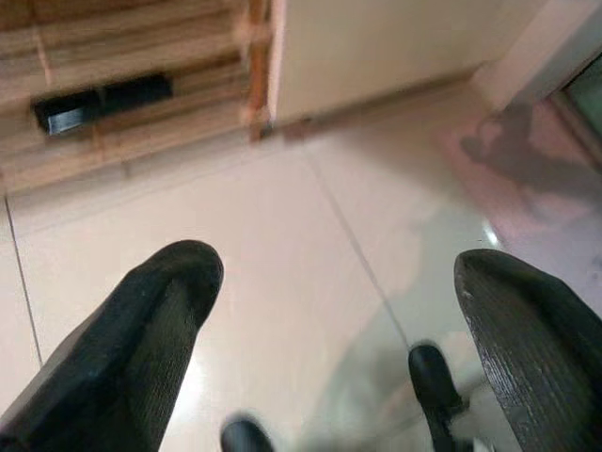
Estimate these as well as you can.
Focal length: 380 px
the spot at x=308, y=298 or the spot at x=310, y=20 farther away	The spot at x=308, y=298
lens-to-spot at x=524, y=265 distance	8cm
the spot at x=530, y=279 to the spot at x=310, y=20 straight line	54cm
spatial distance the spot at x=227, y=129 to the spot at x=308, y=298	37cm
